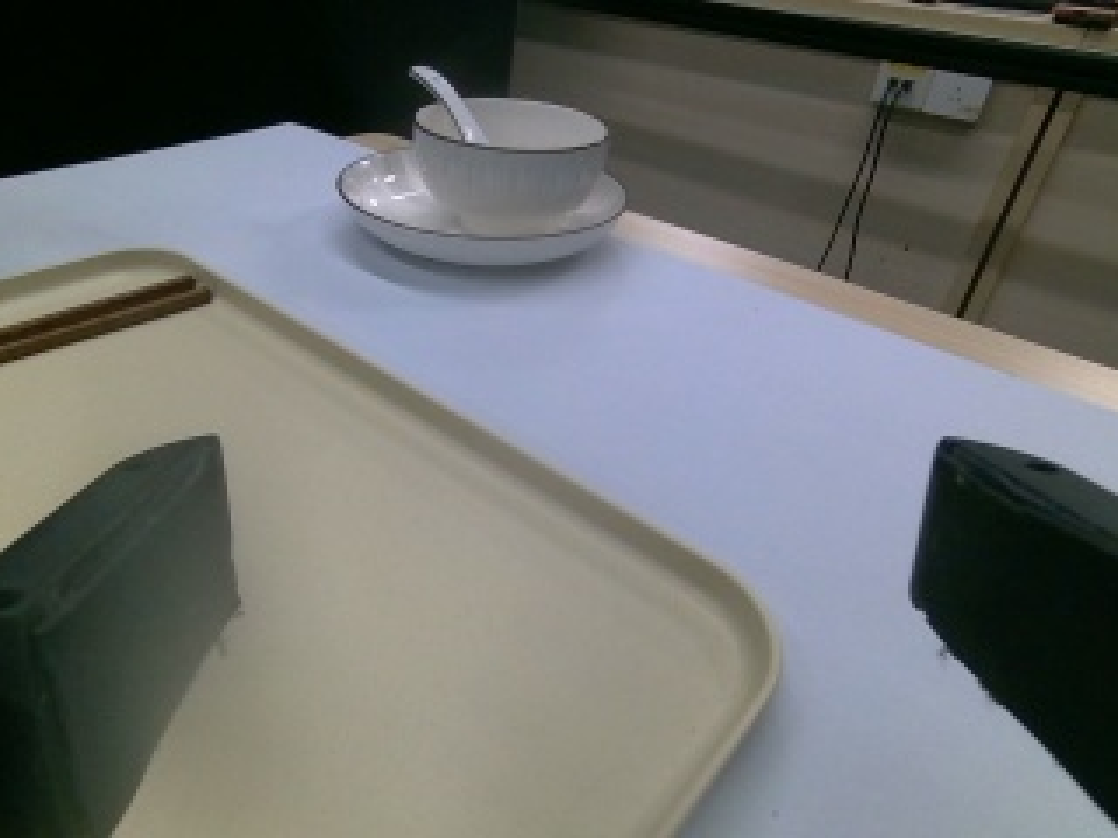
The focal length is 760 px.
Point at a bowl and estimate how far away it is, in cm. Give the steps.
Position in the image: (515, 183)
Edges: (417, 165), (602, 165)
Span in the image = 602 - 417 = 185 px
Physical span ~ 10.3 cm
Depth = focal length * physical span / span in the image = 760 * 10.3 / 185 = 42.3 cm
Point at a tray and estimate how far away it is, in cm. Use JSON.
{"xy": [490, 672], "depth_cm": 21.2}
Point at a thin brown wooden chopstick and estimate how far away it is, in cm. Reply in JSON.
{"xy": [57, 329], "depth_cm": 33.9}
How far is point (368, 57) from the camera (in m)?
1.068
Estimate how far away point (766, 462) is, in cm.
30.2
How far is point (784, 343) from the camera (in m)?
0.383
